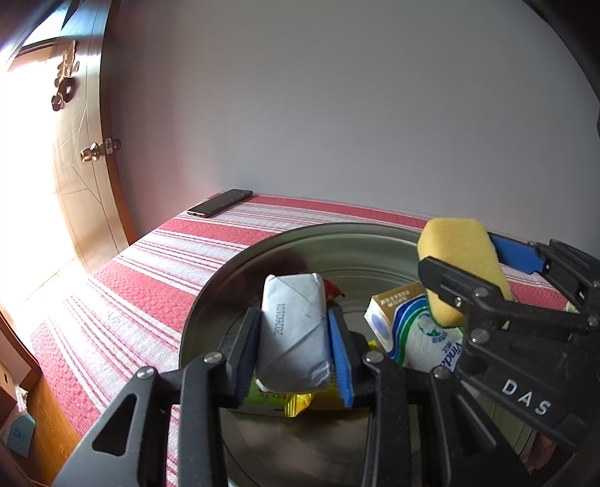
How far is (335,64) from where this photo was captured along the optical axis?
13.31 inches

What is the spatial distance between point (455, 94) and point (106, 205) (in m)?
1.034

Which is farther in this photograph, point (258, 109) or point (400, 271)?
point (258, 109)

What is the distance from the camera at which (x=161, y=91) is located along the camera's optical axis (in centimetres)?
46.4

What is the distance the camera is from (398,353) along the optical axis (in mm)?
125

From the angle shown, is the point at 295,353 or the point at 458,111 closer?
the point at 295,353

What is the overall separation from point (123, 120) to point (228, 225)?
0.676 metres

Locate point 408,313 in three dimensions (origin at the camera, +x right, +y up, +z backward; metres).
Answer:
(0.077, -0.039, -0.138)

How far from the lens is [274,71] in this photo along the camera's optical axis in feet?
1.245

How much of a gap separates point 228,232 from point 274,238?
7.18 inches

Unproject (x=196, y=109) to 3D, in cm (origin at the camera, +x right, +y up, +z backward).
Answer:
(-25.7, 38.7, -47.7)

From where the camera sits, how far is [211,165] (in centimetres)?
55.6

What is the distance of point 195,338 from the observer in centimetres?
12.9

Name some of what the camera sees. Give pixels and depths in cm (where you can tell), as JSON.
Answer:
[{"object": "grey foil-wrapped packet", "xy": [293, 330], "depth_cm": 10.3}, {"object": "wooden door", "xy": [86, 150]}, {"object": "yellow sponge", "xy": [461, 241], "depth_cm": 11.2}, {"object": "Vinda tissue pack", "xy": [424, 337], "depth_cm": 12.2}, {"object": "black phone", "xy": [221, 202], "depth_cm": 47.6}, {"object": "round metal basin", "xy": [300, 240], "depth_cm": 23.0}]

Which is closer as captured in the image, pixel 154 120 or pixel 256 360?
pixel 256 360

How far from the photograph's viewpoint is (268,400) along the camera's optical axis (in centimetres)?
11.7

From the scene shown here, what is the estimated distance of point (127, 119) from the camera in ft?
1.772

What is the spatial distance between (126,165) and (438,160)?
0.988m
